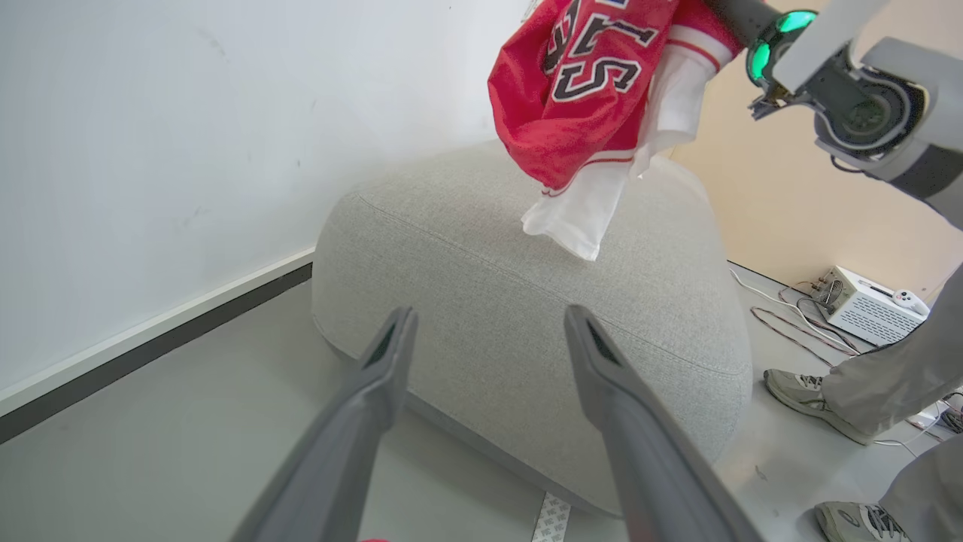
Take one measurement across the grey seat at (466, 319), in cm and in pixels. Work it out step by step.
Actual size ≈ 56.2 cm
Endpoints: (311, 304), (750, 347)
Apparent size = sqrt((750 - 311)^2 + (347 - 304)^2) = 441 px
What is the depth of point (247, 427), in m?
0.510
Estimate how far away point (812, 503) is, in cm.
66.4
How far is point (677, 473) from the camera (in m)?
0.060
